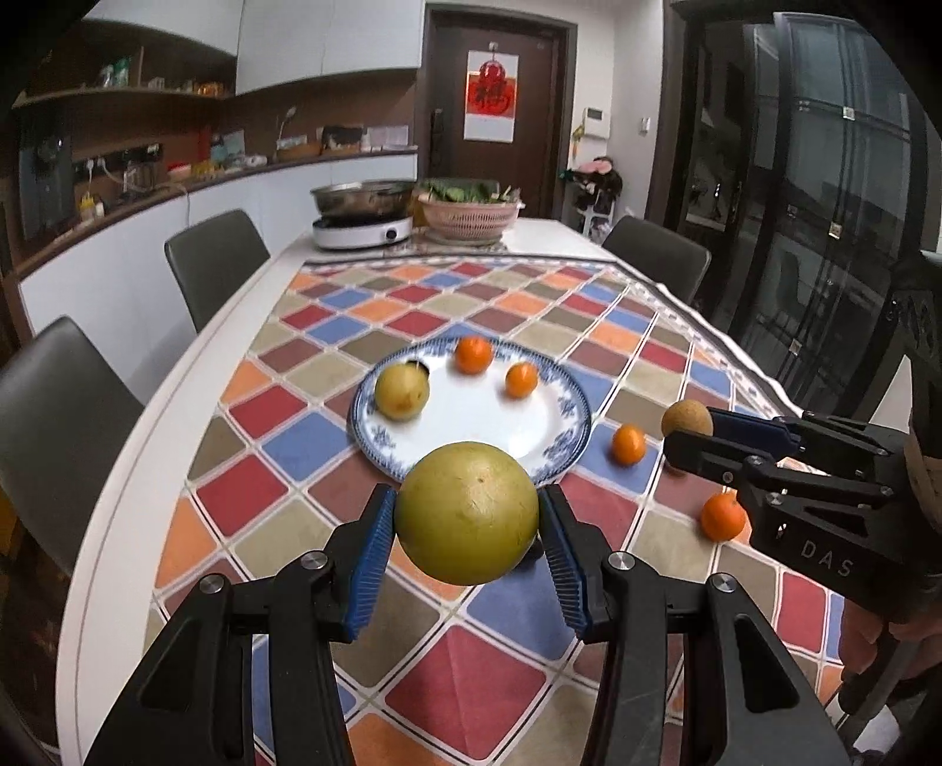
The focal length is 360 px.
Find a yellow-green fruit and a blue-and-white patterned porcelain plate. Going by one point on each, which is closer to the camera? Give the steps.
Yellow-green fruit: at (465, 504), depth ~ 9.5 cm
Blue-and-white patterned porcelain plate: at (544, 429), depth ~ 31.7 cm
Compare the depths: 9.5 < 31.7
Closer to the camera: yellow-green fruit
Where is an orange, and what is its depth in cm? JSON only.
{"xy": [721, 517], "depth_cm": 21.4}
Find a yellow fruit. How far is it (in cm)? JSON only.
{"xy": [688, 416], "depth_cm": 15.1}
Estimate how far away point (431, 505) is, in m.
0.095
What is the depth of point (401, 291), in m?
0.554
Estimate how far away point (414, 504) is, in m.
0.098
